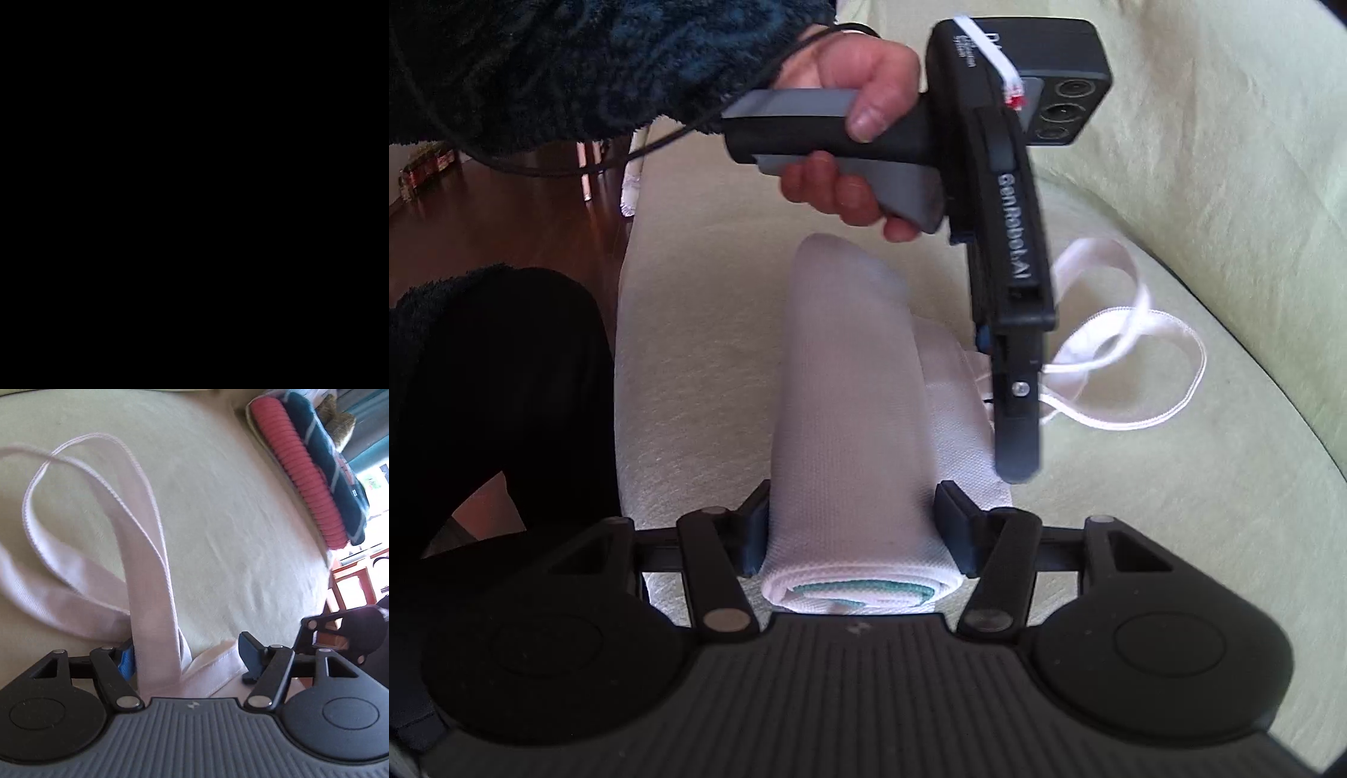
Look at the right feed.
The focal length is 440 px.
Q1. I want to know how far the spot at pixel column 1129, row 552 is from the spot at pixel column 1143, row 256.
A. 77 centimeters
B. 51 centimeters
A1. B. 51 centimeters

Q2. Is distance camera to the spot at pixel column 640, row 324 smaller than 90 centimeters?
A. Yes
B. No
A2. A. Yes

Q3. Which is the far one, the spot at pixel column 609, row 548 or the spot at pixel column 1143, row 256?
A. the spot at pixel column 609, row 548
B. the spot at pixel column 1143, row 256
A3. B. the spot at pixel column 1143, row 256

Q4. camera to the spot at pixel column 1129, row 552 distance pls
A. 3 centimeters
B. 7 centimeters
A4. B. 7 centimeters

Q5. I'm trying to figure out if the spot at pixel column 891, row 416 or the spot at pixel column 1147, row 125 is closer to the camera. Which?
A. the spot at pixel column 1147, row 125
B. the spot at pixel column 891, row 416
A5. B. the spot at pixel column 891, row 416

